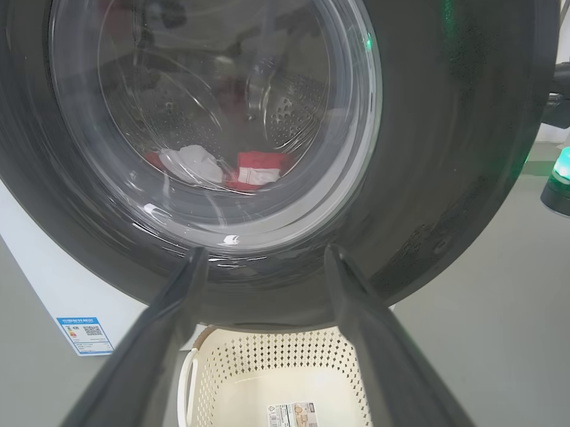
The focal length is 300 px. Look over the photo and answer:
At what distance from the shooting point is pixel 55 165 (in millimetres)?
294

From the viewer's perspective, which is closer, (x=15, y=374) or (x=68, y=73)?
(x=68, y=73)

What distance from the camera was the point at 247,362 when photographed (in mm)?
519

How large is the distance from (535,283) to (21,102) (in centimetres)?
105.3

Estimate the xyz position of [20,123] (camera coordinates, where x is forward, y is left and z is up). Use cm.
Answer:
(26.3, 26.1, 8.9)

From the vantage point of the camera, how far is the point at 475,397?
520 mm

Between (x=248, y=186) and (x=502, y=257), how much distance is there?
787 mm

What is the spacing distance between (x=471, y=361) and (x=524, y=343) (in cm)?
14.0

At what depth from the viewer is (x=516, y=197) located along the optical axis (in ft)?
3.634

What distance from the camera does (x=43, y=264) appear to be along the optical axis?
1.266ft

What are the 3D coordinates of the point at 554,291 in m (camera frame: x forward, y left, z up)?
(0.735, -0.660, -0.193)

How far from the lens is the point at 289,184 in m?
0.390

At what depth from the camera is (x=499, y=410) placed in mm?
505

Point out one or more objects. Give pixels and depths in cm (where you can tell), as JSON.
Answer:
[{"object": "door", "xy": [453, 147]}, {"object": "basket", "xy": [242, 370], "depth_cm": 52.2}]

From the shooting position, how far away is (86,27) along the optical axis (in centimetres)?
26.5

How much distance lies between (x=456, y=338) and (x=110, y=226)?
2.201 ft

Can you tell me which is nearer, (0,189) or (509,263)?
(0,189)
